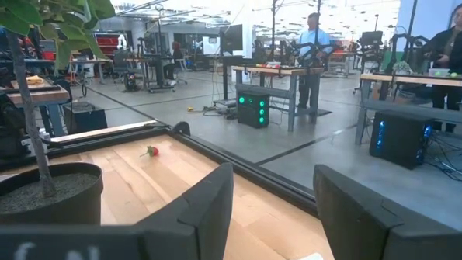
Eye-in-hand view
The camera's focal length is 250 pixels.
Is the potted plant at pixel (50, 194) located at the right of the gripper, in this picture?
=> No
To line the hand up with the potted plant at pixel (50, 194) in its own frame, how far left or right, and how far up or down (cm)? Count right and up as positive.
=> (-26.1, -11.9)
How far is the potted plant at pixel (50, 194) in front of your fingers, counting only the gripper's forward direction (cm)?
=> 17.1
